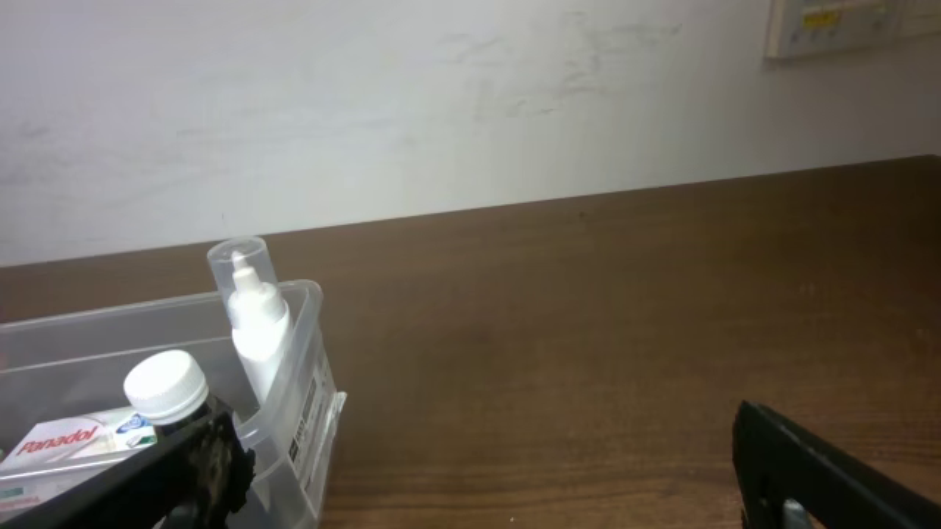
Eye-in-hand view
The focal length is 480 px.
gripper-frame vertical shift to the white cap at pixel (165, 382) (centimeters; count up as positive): -7
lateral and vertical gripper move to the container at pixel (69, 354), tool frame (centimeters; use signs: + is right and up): -27, -12
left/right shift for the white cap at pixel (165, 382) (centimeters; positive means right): -14
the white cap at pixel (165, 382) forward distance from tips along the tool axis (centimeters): 10
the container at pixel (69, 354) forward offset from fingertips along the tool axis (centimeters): 19
